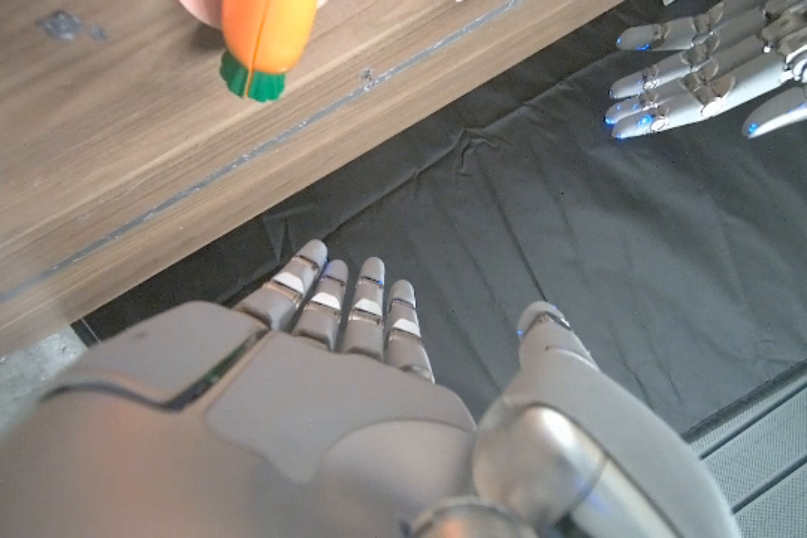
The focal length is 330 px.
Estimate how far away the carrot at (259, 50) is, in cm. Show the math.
Real size ≈ 3.4 cm
Endpoints: (226, 50), (302, 51)
Size in the image = sqrt((302 - 226)^2 + (51 - 50)^2) = 76 px
Depth = focal length * real size / size in the image = 330 * 3.4 / 76 = 14.8 cm
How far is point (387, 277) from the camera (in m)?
0.63
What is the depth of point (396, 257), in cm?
62.5
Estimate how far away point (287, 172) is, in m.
0.46
